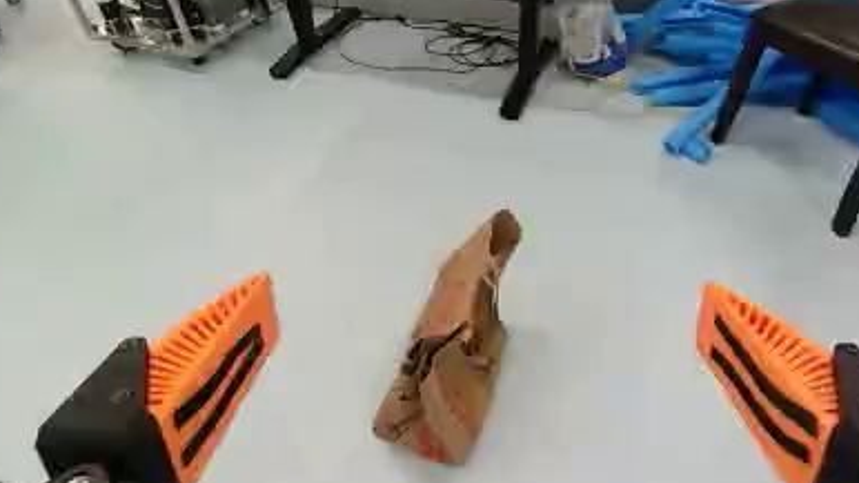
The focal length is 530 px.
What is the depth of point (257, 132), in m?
1.683
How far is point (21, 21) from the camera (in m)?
2.292
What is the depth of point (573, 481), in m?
0.928
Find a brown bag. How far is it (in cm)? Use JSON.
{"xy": [432, 410], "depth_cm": 80.5}
